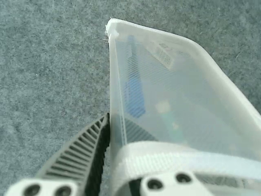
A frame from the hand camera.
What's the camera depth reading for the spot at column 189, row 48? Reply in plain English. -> The spot at column 189, row 48 sits about 24.9 cm away.
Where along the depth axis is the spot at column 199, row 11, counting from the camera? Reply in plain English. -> The camera is 24.6 cm from the spot at column 199, row 11.
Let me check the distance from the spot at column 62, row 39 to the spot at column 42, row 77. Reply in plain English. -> Around 5.3 cm.
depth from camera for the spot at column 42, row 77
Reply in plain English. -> Roughly 22.4 cm from the viewpoint.
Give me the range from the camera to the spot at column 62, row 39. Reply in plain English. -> It's about 22.6 cm away.
